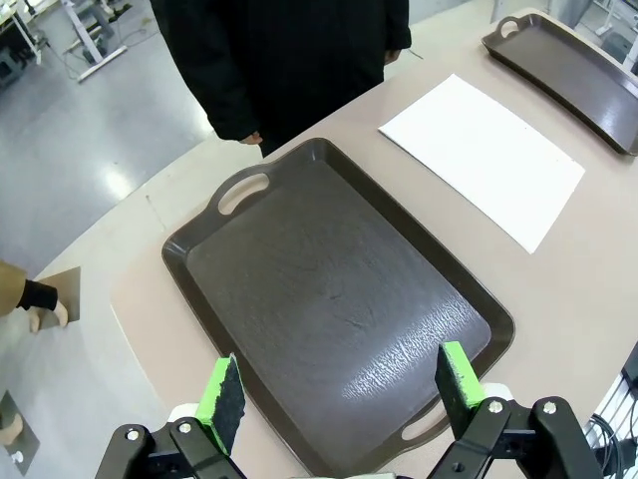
I'd like to know the distance between point column 425, row 429 and the white sheet near column 481, row 160. -> The distance is about 39.2 centimetres.
How far is the white sheet near column 481, row 160 from me, looking through this camera? -> Depth: 50.7 centimetres.
What's the camera depth reading for point column 425, row 429? -> It's roughly 35.7 centimetres from the lens.
For this image, determine the depth of point column 575, row 83. -> It's roughly 56.3 centimetres from the lens.
Who's farther from the camera here, point column 350, row 168 or point column 161, row 145? -> Point column 161, row 145 is farther.
Which is closer: point column 462, row 35, point column 322, row 141? -> Point column 322, row 141 is closer to the camera.
In this image, is point column 61, row 21 over 200 centimetres away from the camera? True or false? -> true
